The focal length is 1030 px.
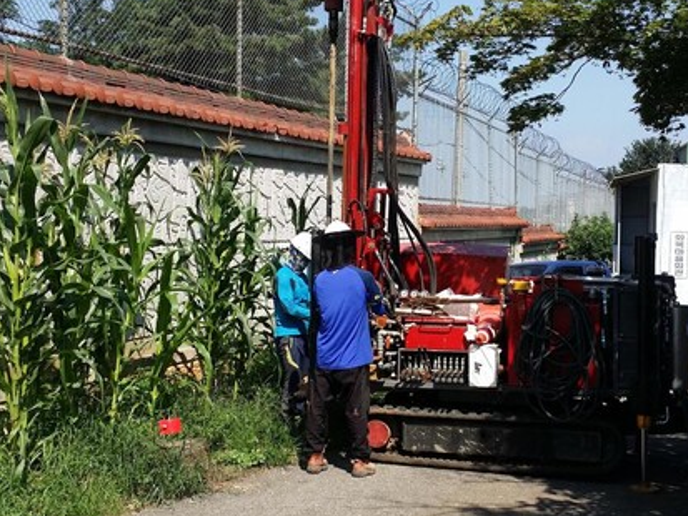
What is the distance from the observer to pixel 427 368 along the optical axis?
28.2ft

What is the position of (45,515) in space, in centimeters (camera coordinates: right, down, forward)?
(-174, 150, 613)

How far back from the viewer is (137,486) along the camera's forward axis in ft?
22.8

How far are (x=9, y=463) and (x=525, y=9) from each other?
585 cm

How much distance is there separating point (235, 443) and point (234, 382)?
1.11 meters

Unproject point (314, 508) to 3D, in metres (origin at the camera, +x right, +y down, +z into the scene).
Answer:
(-0.20, 1.71, 7.06)

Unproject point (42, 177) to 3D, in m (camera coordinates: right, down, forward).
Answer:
(-2.00, -0.54, 6.97)

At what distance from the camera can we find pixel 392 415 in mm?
8586

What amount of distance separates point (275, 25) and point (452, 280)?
16.9 ft

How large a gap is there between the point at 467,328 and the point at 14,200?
374 cm

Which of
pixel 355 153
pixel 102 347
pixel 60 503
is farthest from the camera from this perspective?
pixel 355 153

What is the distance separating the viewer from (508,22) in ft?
31.0

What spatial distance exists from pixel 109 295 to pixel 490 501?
10.1ft

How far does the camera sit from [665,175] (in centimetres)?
2363

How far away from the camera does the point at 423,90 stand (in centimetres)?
1762

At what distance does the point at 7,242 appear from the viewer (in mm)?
6505

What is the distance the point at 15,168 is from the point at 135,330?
178cm

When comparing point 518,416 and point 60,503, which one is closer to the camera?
point 60,503

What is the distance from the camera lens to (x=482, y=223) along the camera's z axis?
21266 millimetres

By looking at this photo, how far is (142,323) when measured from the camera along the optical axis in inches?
303

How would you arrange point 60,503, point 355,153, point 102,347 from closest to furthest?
point 60,503
point 102,347
point 355,153

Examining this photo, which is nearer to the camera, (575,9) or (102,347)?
(102,347)

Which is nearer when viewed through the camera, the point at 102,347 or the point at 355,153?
the point at 102,347
